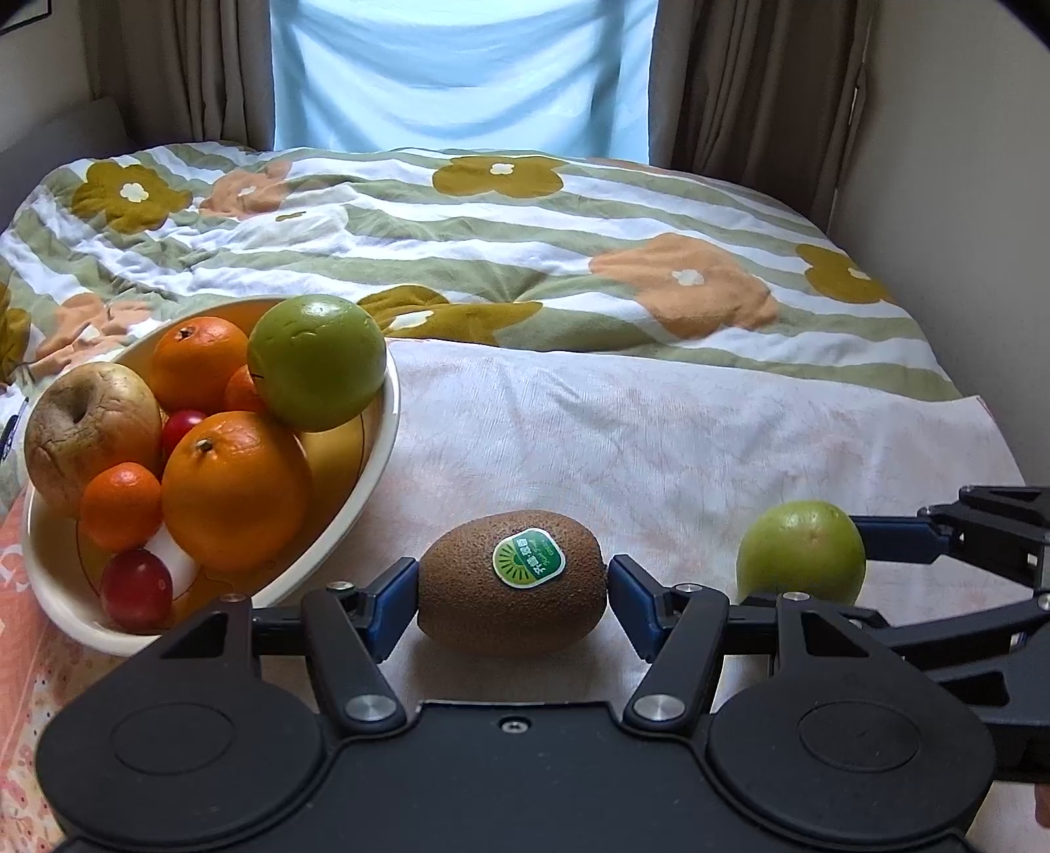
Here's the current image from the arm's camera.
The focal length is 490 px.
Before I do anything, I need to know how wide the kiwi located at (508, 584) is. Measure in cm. 5.5 cm.
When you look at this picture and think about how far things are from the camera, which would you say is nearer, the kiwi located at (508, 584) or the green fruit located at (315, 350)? The kiwi.
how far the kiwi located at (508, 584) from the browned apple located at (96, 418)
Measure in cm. 17.4 cm.
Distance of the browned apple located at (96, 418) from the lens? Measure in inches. 5.6 in.
